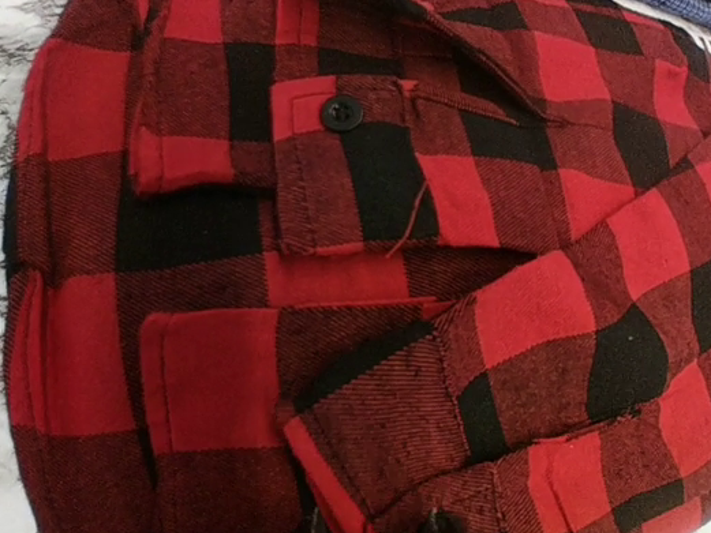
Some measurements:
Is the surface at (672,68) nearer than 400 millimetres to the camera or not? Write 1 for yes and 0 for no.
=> 1
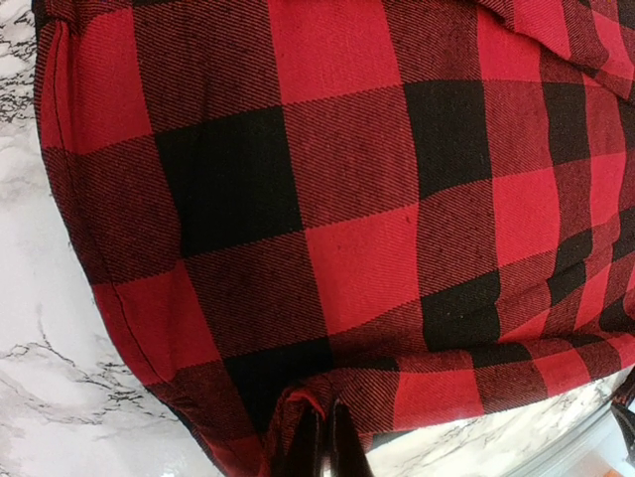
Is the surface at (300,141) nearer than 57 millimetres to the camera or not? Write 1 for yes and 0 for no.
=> 0
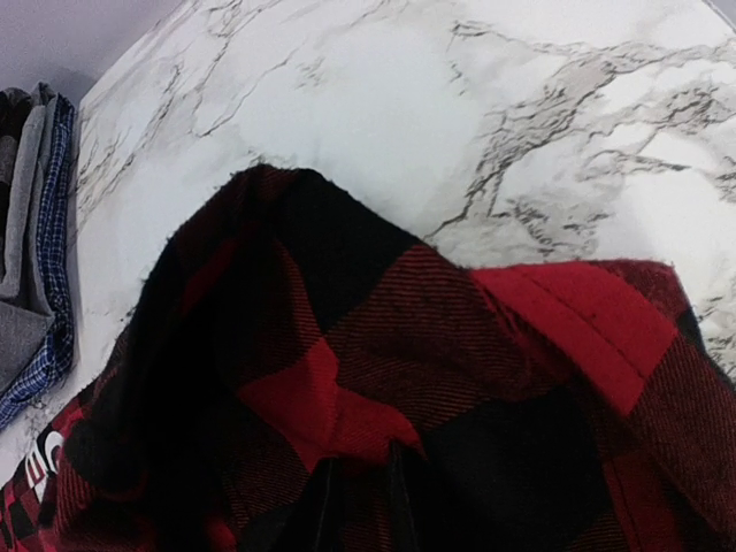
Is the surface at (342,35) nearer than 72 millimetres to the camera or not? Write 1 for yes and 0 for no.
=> 0
